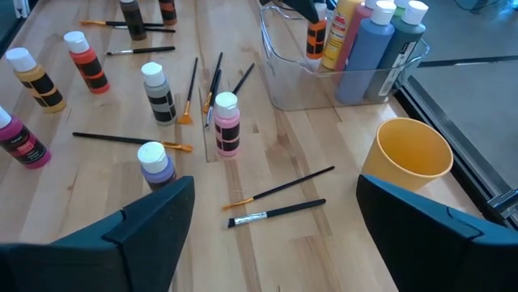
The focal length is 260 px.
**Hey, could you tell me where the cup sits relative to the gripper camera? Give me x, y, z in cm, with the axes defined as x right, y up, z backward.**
19.3, -1.9, -33.2

